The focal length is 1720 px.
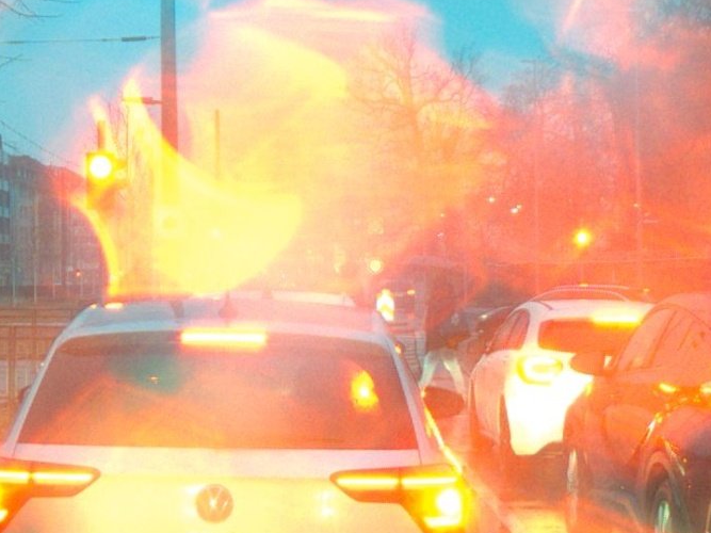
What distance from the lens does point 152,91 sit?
3159 cm

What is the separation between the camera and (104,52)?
31377 millimetres

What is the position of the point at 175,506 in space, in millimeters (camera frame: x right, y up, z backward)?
(-532, -677, -5079)

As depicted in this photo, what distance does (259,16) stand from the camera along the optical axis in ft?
104

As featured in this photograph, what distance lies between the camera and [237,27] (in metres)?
31.6

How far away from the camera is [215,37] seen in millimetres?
31591

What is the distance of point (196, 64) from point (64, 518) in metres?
26.9

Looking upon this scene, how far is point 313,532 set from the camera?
5.12m

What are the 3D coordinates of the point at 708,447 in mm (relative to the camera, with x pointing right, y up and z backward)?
(1536, -750, -7514)

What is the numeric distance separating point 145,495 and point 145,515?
6cm

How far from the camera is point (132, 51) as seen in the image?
31.5m

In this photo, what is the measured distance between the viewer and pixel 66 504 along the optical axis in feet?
16.8

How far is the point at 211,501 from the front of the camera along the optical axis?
16.8 feet

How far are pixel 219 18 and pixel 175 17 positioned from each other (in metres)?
0.80

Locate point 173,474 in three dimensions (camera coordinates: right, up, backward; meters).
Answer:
(-0.54, -0.59, -5.09)
